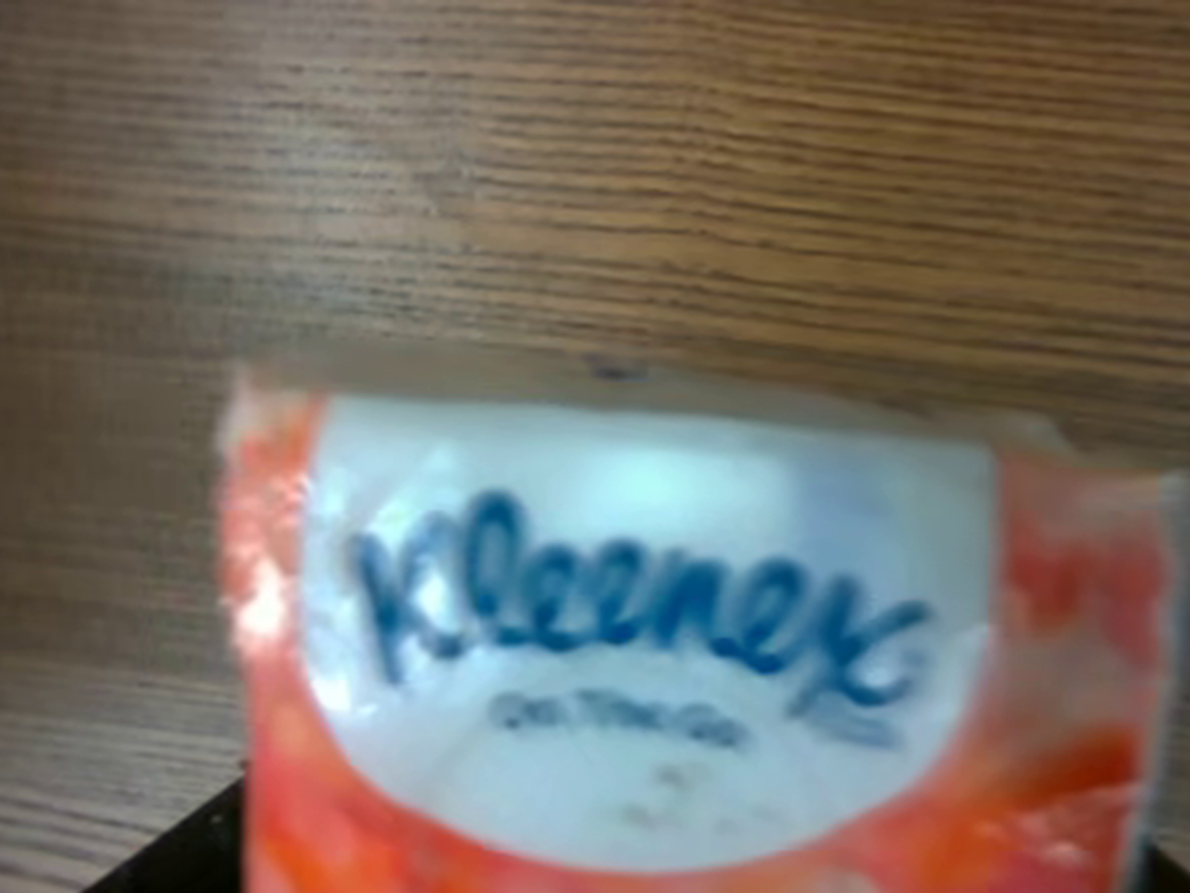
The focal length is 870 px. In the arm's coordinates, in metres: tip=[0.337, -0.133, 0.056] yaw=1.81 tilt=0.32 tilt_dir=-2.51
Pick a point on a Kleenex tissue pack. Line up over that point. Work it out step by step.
Kleenex tissue pack: at (676, 663)
Spot straight below the gripper: (690, 604)
Error right in the picture ≈ 0.007 m
Error up in the picture ≈ 0.027 m (as if seen from straight overhead; perspective puts the point's pixel below the landing spot)
Picture right, in the arm's axes = (cos(yaw), sin(yaw)) = (cos(1.81), sin(1.81)) = (-0.237, 0.972)
Picture up, in the arm's axes = (-sin(yaw), cos(yaw)) = (-0.972, -0.237)
Move = error right × picture right + error up × picture up = 0.007 × (-0.237, 0.972) + 0.027 × (-0.972, -0.237) = (-0.028, 0.000) m
Goal = tip + move = (0.337, -0.133) + (-0.028, 0.000) = (0.309, -0.133) m
Length of the move = √((-0.028)² + 0.000²) = 0.028 m
Lined up already (within 0.02 m)? 0.028 ≥ 0.02, so no
